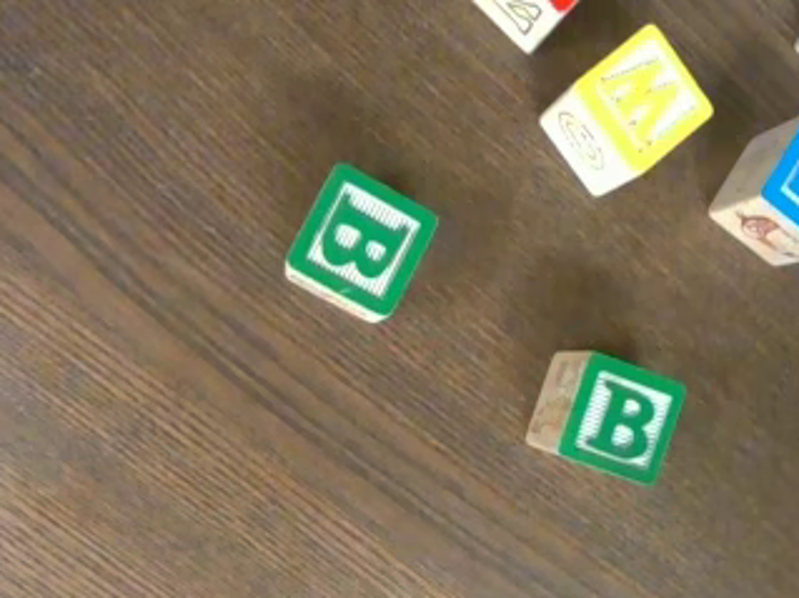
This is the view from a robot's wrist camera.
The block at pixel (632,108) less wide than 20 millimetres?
No
